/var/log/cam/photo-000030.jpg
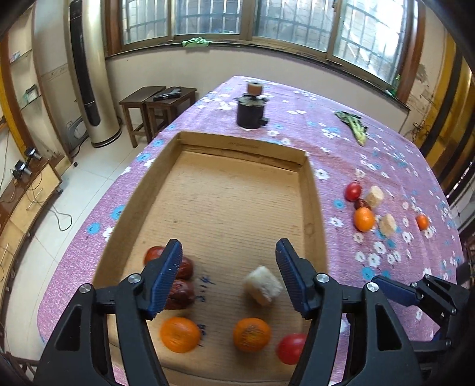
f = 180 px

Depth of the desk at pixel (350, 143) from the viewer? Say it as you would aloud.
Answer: Three hundred seventy-one millimetres.
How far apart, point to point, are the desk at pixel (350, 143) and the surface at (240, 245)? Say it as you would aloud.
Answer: Three hundred eighty-nine millimetres.
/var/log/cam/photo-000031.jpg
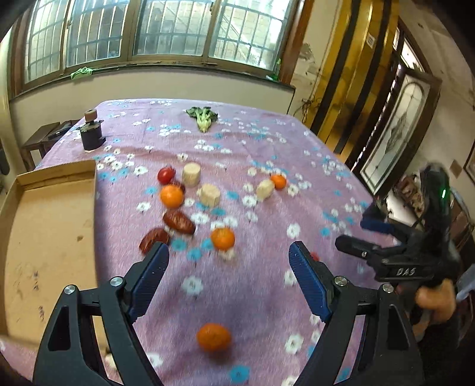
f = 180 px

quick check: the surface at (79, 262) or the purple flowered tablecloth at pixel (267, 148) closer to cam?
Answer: The surface at (79, 262).
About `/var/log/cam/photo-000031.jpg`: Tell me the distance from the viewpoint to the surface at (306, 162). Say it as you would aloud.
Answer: Four hundred eighty-seven millimetres.
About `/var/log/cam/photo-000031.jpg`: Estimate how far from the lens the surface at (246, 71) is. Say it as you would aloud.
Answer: One thousand two hundred forty-eight millimetres.
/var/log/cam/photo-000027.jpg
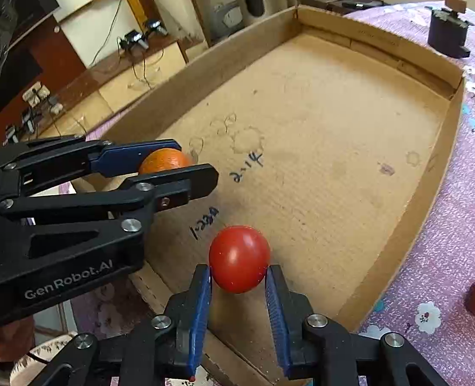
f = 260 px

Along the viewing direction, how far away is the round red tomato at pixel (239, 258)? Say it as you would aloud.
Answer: One hundred eleven millimetres.
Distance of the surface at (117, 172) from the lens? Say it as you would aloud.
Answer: One hundred forty-five millimetres.
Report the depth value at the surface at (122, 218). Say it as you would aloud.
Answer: Ninety-four millimetres.
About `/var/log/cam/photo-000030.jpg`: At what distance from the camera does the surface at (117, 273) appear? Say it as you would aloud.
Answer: One hundred fifty-two millimetres.
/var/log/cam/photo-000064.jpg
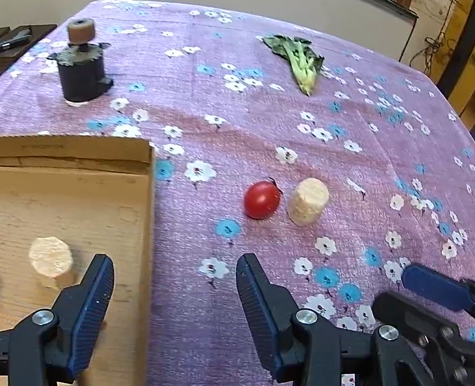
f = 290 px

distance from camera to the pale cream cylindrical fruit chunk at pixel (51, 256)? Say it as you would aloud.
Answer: One hundred sixty-one millimetres.
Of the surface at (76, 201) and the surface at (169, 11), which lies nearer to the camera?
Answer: The surface at (76, 201).
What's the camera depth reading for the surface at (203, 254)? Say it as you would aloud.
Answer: Two hundred nineteen millimetres.
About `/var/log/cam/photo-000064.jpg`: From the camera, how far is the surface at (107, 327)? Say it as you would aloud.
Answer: One hundred sixty-six millimetres.
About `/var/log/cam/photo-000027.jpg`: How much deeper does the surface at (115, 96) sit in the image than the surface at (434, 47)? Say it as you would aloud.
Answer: One thousand two hundred sixteen millimetres.
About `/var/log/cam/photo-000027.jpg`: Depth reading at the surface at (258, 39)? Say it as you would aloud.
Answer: Two hundred forty-one millimetres.
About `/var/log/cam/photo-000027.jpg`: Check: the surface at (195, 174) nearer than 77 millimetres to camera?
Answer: No.
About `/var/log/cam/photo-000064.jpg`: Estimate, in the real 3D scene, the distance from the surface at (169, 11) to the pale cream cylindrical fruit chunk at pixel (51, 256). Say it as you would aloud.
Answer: Five hundred fifty-six millimetres.
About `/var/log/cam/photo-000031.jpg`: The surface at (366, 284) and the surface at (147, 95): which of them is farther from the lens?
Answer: The surface at (147, 95).
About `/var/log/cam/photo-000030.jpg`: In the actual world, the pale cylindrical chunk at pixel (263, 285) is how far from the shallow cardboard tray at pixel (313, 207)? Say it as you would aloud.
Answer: One hundred seventeen millimetres.
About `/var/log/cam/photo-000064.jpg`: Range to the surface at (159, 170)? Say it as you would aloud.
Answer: Two hundred sixty millimetres.
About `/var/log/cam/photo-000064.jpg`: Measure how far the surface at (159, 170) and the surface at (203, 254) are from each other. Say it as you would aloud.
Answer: Ninety-two millimetres.
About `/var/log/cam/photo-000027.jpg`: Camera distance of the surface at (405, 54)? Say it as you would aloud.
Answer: Two hundred millimetres.
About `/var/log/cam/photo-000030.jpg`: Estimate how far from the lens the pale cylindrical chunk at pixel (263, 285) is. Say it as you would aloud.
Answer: One hundred forty-four millimetres.
